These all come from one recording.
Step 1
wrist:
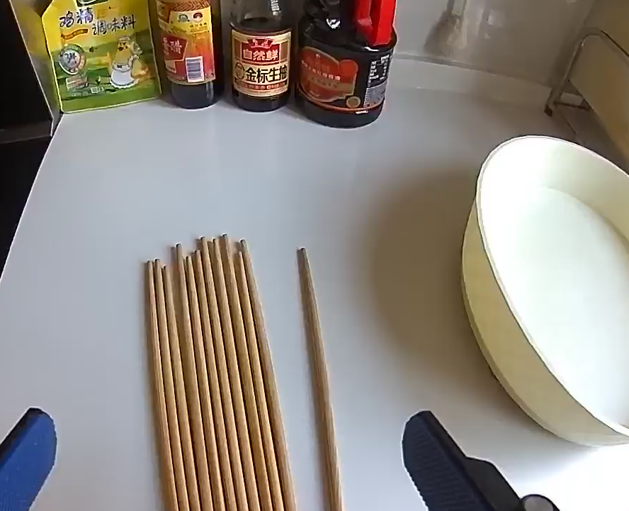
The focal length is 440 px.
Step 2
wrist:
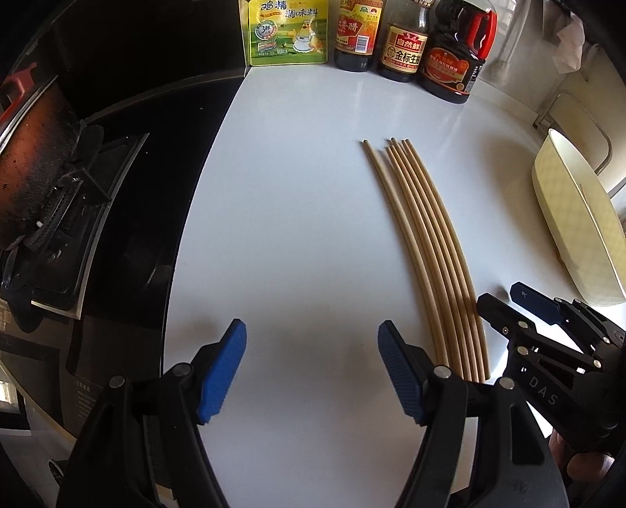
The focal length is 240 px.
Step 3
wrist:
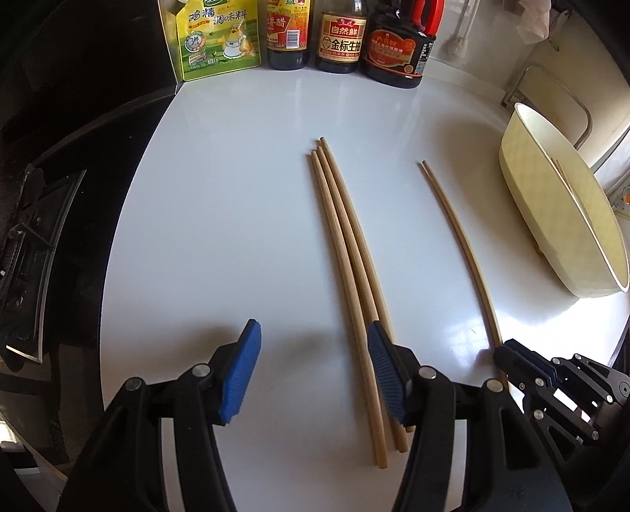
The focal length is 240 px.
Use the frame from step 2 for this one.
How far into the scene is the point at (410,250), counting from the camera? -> 0.170 meters.
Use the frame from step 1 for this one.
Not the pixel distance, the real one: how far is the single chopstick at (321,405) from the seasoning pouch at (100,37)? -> 0.441 meters.
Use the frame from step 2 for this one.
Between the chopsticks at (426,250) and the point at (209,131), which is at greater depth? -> The point at (209,131).
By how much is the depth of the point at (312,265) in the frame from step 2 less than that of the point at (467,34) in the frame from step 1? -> 0.310 meters.
